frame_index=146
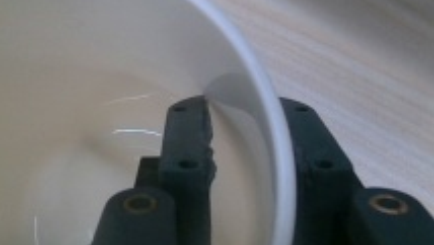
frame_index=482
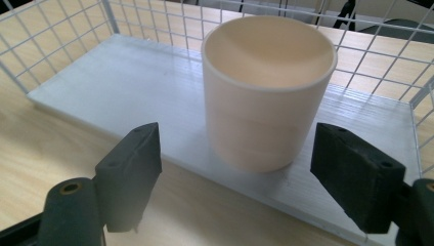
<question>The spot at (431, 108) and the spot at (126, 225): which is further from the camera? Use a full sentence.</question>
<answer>As for the spot at (431, 108) and the spot at (126, 225), the farther away is the spot at (431, 108).</answer>
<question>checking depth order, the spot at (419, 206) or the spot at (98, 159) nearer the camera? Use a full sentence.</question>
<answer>Between the spot at (419, 206) and the spot at (98, 159), the one that comes first in depth is the spot at (419, 206).</answer>
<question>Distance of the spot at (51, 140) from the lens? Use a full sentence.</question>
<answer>The range from the camera to the spot at (51, 140) is 23.2 centimeters.</answer>
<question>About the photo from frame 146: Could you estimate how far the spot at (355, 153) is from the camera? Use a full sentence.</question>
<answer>Measured from the camera, the spot at (355, 153) is 15.9 centimeters away.</answer>
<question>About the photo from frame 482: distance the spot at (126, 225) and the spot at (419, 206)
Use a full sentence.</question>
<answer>The segment joining the spot at (126, 225) and the spot at (419, 206) has a length of 8.4 centimeters.</answer>
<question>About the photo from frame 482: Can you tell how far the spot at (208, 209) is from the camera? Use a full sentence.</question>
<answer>Seen from the camera, the spot at (208, 209) lies at a depth of 18.0 centimeters.</answer>
